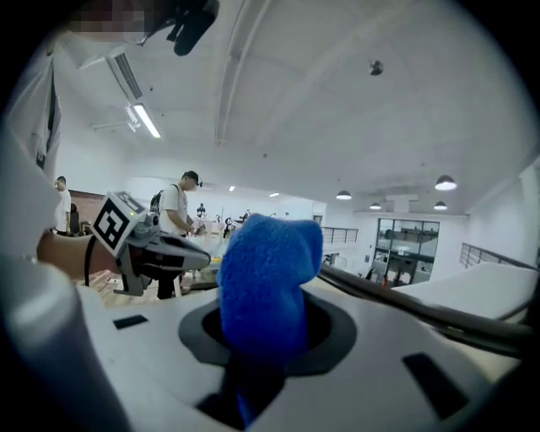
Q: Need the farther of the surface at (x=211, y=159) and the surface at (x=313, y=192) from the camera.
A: surface at (x=313, y=192)
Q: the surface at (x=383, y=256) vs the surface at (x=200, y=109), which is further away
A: surface at (x=383, y=256)
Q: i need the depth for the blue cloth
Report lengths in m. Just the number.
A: 0.05
